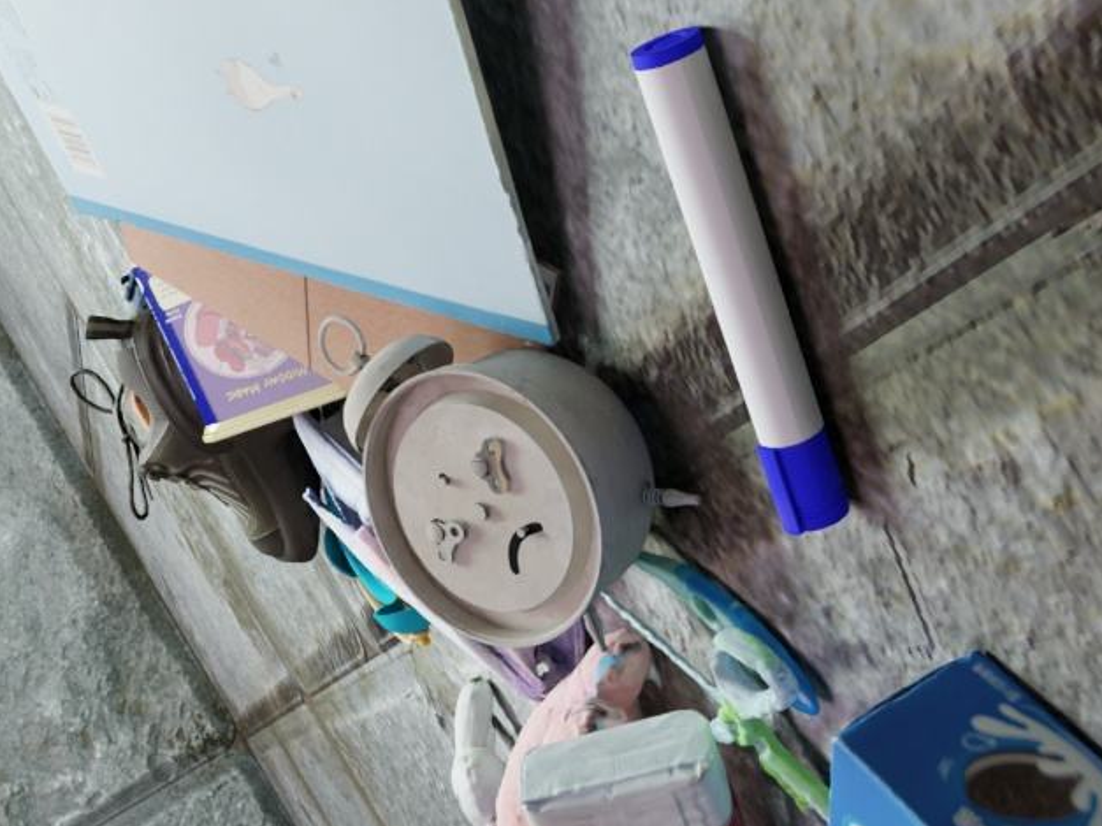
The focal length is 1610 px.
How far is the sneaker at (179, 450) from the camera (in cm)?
93.2
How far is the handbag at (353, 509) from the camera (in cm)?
76.9
